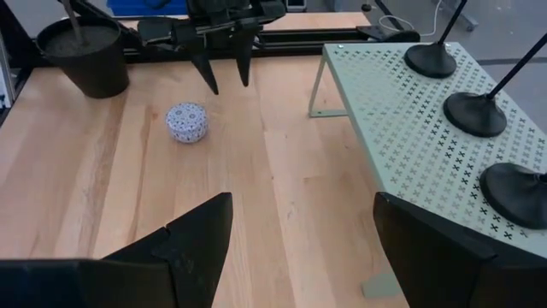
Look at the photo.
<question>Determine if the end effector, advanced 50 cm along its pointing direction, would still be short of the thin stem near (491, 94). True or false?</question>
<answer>false</answer>
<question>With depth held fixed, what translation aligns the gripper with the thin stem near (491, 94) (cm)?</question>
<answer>right: 22.4; up: 1.3</answer>
